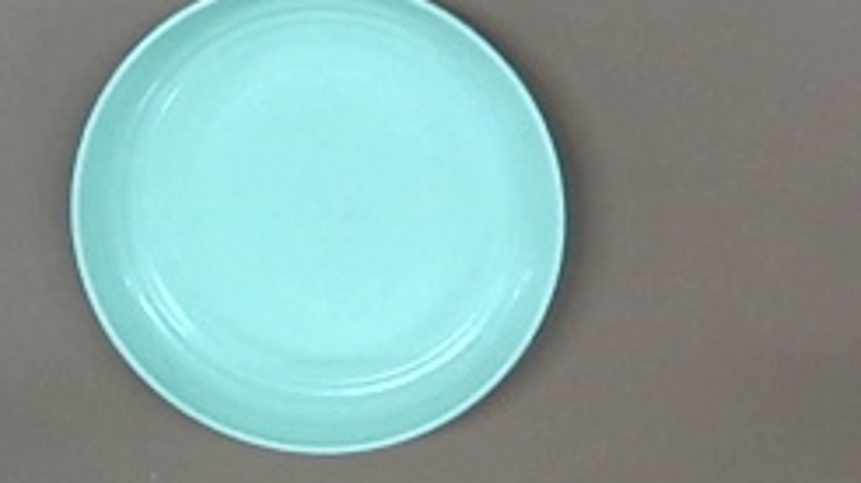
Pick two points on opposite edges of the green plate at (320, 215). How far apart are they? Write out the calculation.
Actual span ~ 19.9 cm
Opposite edges: (71, 213), (565, 213)
Span in pixels = 565 - 71 = 494 px
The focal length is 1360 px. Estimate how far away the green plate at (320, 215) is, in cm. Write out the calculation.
Distance = focal length * actual span / span in pixels = 1360 * 19.9 / 494 = 54.8 cm
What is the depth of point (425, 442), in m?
0.59
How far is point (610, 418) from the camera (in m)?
0.59
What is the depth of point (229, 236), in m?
0.57
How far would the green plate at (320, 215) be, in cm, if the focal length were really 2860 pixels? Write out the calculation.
Distance = focal length * actual span / span in pixels = 2860 * 19.9 / 494 = 115.2 cm
